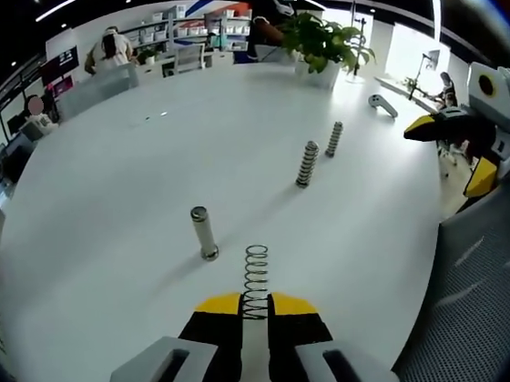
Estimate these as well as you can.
the loose spring z-depth	15 cm
gripper opening for the loose spring	2 cm
